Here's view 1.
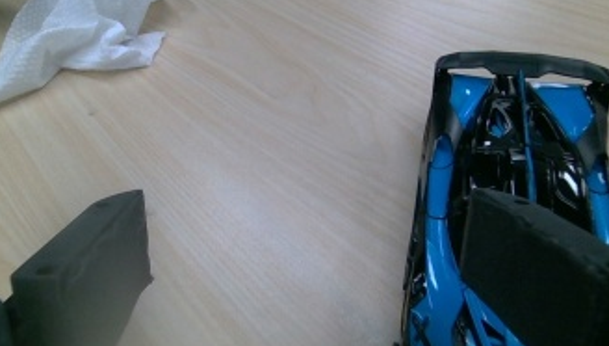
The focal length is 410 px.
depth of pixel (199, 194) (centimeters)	18.9
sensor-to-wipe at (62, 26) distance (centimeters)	24.4
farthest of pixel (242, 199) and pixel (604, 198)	pixel (242, 199)
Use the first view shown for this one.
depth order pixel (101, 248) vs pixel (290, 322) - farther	pixel (290, 322)
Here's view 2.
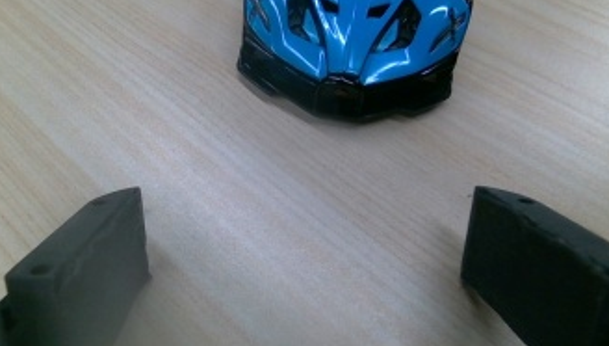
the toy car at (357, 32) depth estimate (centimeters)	11.9
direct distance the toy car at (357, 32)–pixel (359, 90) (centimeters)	1.7
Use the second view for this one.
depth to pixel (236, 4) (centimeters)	15.2
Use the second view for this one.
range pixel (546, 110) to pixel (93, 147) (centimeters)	14.1
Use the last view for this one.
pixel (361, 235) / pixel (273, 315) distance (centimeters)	3.1
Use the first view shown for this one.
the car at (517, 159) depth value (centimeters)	15.5
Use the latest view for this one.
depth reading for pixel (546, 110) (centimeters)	13.4
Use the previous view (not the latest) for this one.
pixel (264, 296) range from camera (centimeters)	15.6
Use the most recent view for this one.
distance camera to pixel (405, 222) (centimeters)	11.1
